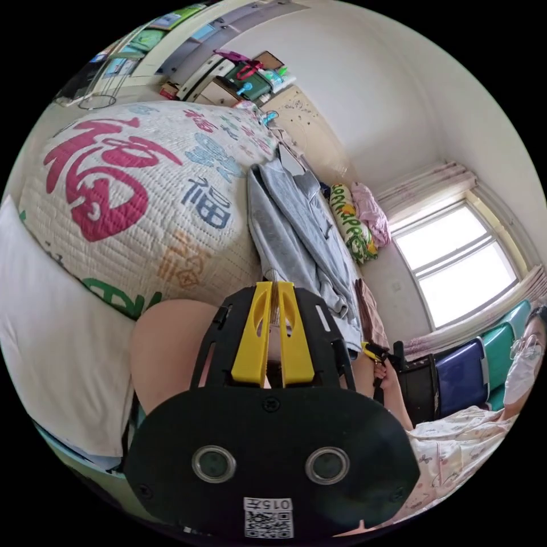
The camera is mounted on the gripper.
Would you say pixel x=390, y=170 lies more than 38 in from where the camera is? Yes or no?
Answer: yes
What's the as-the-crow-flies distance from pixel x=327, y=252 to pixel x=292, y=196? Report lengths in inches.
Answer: roughly 9.5 in
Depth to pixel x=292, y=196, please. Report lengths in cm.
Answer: roughly 53.3 cm
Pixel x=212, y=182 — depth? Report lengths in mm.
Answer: roughly 253 mm
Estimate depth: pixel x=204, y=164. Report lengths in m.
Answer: roughly 0.253 m
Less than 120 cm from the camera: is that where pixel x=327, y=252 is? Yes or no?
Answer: yes
